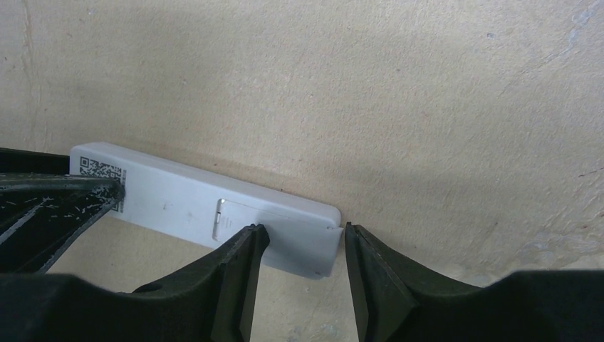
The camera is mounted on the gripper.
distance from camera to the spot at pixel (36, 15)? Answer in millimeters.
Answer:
172 mm
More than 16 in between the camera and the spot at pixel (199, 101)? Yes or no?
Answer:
no
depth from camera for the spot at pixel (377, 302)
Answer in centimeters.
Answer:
8.8 cm
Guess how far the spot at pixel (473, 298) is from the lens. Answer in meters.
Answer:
0.042 m
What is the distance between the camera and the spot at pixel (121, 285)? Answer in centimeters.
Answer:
20.2 cm
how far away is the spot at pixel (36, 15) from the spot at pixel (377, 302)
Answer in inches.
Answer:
9.1 in
